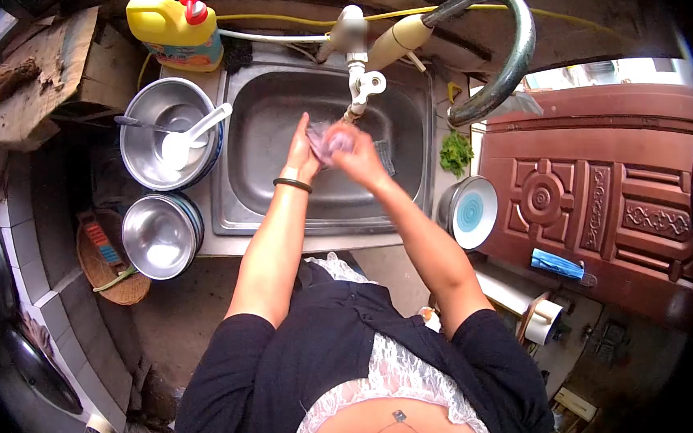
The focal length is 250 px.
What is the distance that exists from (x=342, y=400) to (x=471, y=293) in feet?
0.807

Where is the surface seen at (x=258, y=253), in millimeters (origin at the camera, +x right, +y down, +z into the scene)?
(-130, 56, 354)

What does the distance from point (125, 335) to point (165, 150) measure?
1.496 metres

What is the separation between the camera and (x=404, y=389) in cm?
19.2

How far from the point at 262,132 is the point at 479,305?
2.038 feet

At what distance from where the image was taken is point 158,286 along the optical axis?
3.327 ft

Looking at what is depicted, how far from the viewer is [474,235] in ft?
1.971

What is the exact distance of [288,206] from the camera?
398 millimetres

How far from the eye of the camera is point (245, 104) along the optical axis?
0.591m

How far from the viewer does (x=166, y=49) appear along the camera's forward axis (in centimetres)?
26.0

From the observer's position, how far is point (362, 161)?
14.77 inches

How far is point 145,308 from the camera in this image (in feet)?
3.255

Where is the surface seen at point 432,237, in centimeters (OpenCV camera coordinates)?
(13.3, 3.3, 36.8)

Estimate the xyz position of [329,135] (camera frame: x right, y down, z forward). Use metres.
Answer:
(-0.027, -0.135, 0.400)

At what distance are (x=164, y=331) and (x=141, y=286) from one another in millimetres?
615

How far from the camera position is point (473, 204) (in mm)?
599
